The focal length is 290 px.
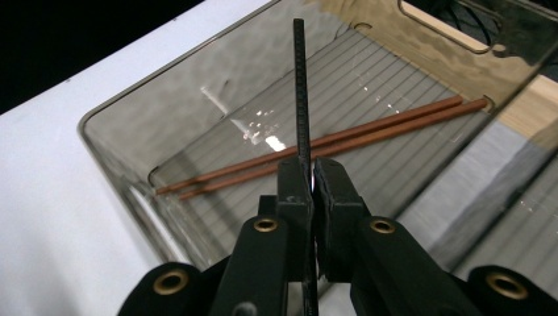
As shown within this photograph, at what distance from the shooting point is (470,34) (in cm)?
22.1

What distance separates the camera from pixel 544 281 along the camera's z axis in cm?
17.3

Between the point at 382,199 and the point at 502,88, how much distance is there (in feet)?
0.42

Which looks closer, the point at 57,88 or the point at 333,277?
the point at 333,277

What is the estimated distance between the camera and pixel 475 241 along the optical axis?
18.6 cm

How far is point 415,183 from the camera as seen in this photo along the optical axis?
8.08 inches

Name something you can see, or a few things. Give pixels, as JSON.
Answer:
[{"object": "thin black chopstick", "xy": [302, 84]}]

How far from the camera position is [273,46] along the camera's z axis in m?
0.23

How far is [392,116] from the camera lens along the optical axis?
0.742 ft

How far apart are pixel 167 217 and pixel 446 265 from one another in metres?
0.19

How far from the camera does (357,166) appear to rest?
8.50 inches

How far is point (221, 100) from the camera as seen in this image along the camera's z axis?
0.760 ft

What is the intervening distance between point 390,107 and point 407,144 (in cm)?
3.7

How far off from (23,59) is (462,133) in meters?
0.41

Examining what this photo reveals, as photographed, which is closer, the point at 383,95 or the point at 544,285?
the point at 544,285

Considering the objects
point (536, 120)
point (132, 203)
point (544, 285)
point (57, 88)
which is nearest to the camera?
point (132, 203)

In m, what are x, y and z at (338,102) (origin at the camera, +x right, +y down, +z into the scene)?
(0.052, -0.048, 0.245)

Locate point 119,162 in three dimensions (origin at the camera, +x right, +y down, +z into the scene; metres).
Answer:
(-0.100, 0.003, 0.179)
